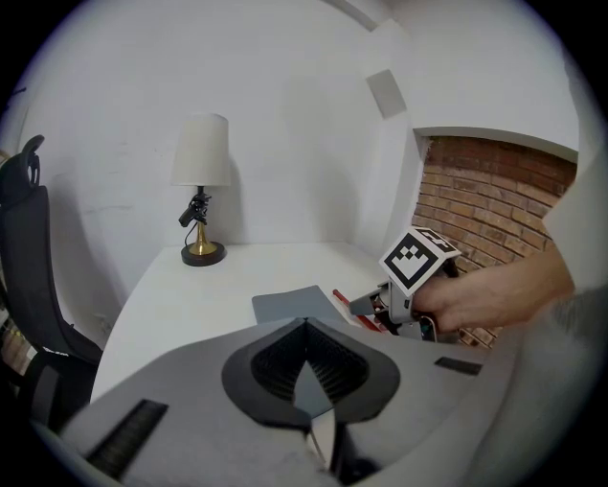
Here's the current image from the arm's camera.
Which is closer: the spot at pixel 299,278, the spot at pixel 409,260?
spot at pixel 409,260
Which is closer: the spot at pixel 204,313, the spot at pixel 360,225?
spot at pixel 204,313
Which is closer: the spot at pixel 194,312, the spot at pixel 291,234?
spot at pixel 194,312
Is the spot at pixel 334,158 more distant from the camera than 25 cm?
Yes
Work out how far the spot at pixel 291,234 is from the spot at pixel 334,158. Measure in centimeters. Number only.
38.3
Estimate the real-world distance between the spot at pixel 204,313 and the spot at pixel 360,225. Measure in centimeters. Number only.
79.3
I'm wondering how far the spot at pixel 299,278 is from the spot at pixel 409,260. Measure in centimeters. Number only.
28.1
